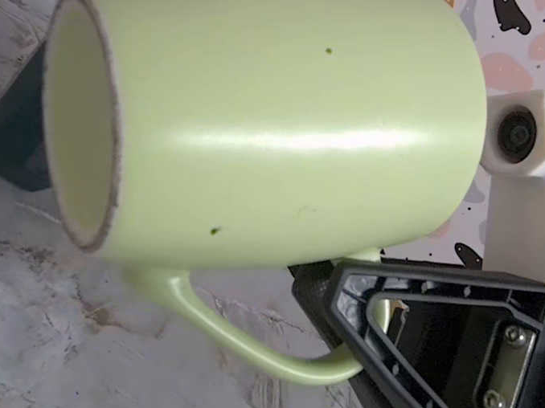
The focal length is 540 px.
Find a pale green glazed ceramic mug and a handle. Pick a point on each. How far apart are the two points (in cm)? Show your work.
Pale green glazed ceramic mug: at (265, 105), depth ≈ 11.5 cm
Handle: at (163, 286), depth ≈ 13.1 cm
Offset in the image plane ≈ 4.7 cm
Depth offset = 13.1 - 11.5 = 1.6 cm
Straight-line distance = √(offset in the image plane² + depth offset²) = √(4.7² + 1.6²) = 5.0 cm
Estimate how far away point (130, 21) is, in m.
0.109
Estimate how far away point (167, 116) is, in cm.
10.5
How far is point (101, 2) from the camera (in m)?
0.111
